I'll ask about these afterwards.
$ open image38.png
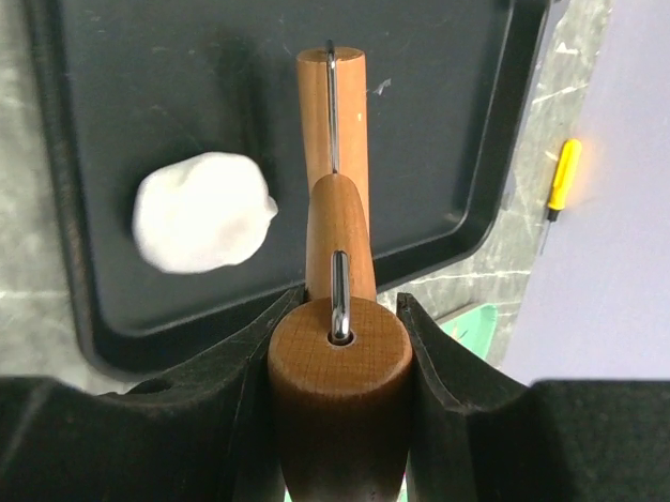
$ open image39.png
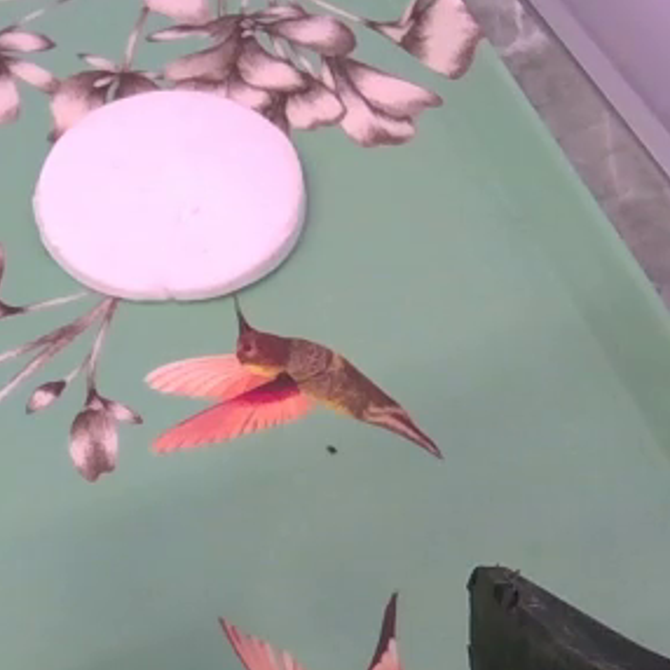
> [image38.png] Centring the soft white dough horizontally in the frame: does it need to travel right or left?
right
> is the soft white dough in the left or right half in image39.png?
left
